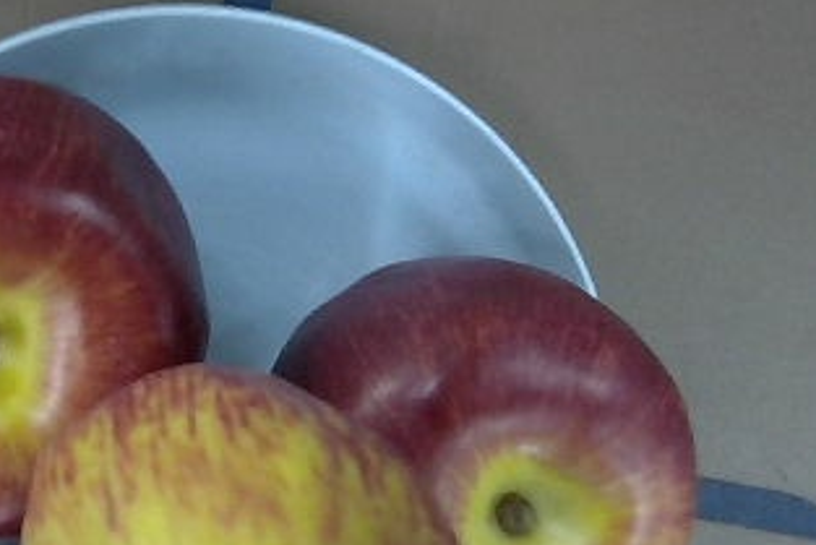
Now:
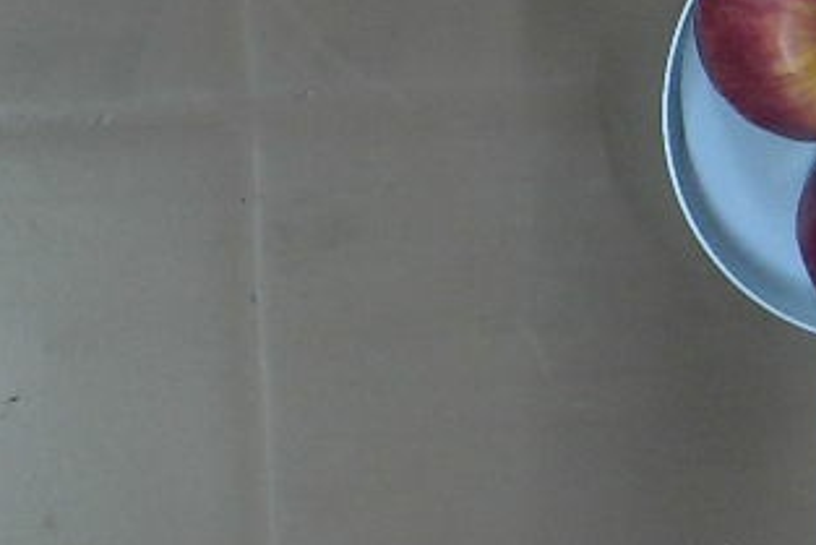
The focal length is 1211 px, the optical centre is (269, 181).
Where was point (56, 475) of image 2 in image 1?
out of view
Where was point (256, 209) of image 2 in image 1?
out of view
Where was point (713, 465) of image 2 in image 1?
out of view
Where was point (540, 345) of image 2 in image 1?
out of view
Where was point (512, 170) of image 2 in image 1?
out of view
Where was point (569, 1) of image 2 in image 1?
out of view
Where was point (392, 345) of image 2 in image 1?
out of view
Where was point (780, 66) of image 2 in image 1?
out of view
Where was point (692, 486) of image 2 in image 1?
out of view
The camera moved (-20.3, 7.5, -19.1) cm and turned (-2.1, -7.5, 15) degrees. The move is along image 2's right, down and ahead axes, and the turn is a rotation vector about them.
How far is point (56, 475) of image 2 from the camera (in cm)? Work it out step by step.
Same point in image 1: out of view, so can't triangulate
Depth: about 47.4 cm
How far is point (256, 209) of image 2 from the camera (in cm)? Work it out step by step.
Same point in image 1: out of view, so can't triangulate
Depth: about 46.0 cm
